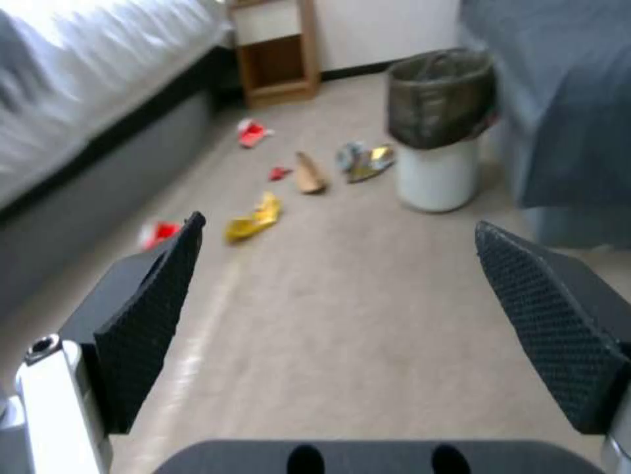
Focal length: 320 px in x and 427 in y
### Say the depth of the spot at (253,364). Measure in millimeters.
Around 600 mm.

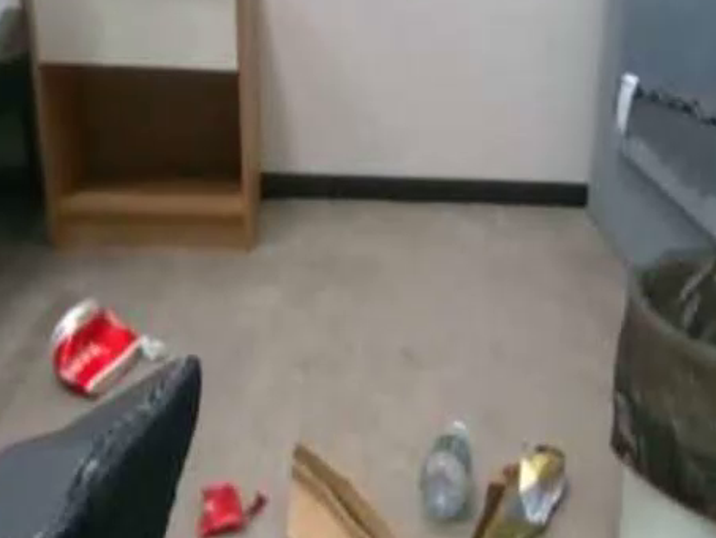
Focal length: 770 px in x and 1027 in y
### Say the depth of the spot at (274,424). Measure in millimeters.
Around 1070 mm.

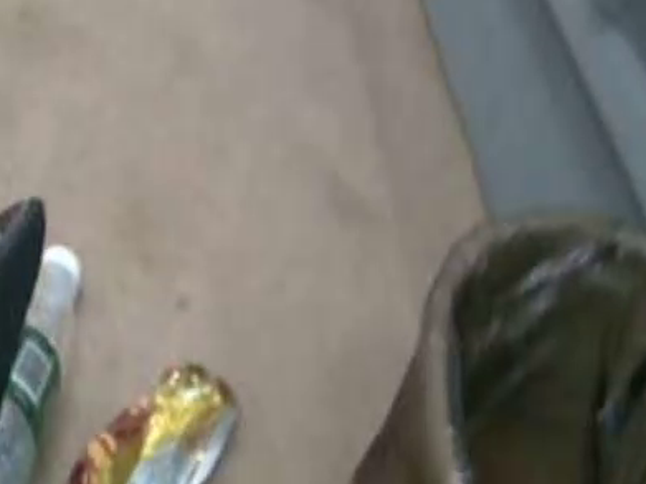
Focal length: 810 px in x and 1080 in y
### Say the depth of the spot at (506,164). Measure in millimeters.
Around 853 mm.

